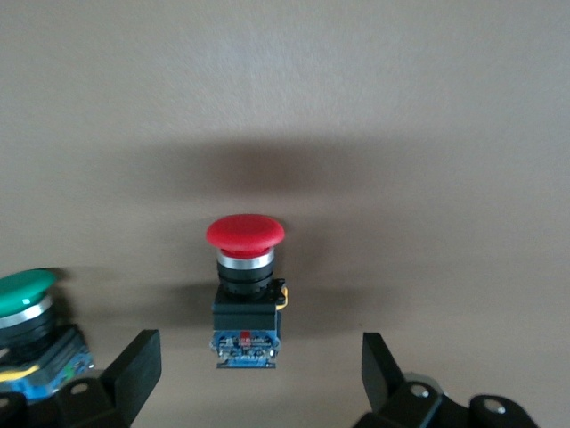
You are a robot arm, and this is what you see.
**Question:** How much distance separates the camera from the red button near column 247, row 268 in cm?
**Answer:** 17.2cm.

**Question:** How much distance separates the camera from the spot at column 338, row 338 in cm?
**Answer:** 21.6cm.

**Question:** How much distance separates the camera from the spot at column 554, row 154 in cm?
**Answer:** 18.5cm.

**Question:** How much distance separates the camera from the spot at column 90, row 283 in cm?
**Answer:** 20.1cm.

